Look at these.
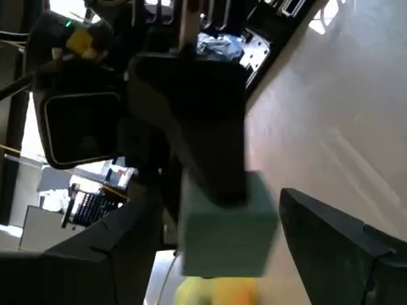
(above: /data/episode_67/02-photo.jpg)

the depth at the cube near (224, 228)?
0.087 m
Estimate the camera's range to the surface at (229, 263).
0.093 m
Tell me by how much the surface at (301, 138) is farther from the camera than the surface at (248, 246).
0.301 m
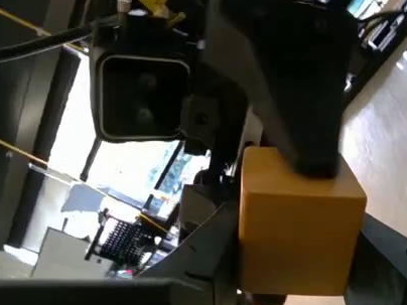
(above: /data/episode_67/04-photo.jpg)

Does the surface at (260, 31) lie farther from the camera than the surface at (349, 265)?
yes
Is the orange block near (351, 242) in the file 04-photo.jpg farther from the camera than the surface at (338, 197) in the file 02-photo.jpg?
no
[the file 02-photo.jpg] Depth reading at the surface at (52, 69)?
0.152 m
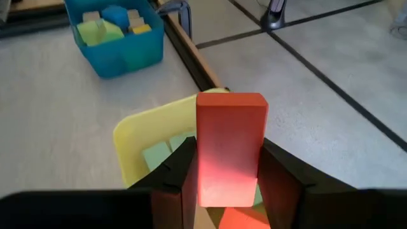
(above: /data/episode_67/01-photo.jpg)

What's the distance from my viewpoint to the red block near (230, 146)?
0.089 m
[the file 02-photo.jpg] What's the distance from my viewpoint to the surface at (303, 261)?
0.088 m
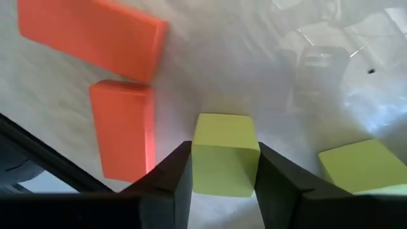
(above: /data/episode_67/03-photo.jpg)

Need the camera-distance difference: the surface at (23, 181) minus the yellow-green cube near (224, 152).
0.086 m
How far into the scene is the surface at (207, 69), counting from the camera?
0.105 m
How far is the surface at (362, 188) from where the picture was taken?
0.091 m
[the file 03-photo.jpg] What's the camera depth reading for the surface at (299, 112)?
0.108 m
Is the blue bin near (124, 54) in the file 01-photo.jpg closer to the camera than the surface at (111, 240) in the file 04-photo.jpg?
yes
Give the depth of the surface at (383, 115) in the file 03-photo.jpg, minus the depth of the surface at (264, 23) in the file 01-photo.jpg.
-1.897 m
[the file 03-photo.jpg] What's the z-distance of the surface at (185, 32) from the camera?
0.099 m
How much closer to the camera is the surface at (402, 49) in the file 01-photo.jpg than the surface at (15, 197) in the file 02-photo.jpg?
1.736 m
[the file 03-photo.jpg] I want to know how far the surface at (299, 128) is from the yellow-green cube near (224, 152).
0.050 m
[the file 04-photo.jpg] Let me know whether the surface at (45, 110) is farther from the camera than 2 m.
yes
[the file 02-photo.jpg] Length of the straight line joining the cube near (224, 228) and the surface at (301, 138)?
0.333 m
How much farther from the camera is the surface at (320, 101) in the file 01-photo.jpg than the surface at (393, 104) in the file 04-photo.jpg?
1.008 m
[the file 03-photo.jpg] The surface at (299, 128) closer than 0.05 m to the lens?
no
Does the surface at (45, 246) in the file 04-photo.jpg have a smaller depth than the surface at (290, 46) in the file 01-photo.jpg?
no
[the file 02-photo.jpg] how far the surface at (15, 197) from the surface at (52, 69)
4.249 m
